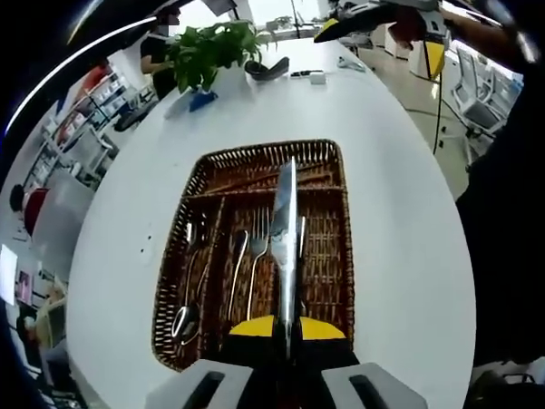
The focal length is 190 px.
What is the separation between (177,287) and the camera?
251 millimetres

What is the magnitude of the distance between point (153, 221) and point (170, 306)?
203 millimetres

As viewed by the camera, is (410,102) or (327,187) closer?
(327,187)

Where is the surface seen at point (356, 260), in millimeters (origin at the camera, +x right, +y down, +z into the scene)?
(109, 72, 223)

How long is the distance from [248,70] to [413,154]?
0.625 m

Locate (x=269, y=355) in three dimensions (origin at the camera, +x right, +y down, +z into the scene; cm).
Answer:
(-0.2, 6.1, 6.0)

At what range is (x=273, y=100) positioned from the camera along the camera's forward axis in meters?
0.504

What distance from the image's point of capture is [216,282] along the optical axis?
0.770ft

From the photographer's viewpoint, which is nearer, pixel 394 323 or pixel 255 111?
pixel 394 323

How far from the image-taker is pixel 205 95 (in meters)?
0.621

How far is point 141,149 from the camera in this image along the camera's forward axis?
0.605m

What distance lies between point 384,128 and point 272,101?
12.57 inches

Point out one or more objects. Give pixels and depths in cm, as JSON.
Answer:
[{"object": "knife", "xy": [284, 234], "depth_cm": 12.6}, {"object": "white tabletop", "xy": [404, 243], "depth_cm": 21.5}, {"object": "wicker tray", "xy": [343, 225], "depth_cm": 21.3}]

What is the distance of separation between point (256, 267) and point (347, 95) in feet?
1.634

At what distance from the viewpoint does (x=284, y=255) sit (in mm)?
119

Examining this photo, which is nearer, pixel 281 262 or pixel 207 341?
pixel 281 262

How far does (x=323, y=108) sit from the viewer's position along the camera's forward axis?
0.426 metres

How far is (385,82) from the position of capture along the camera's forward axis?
174.4 centimetres
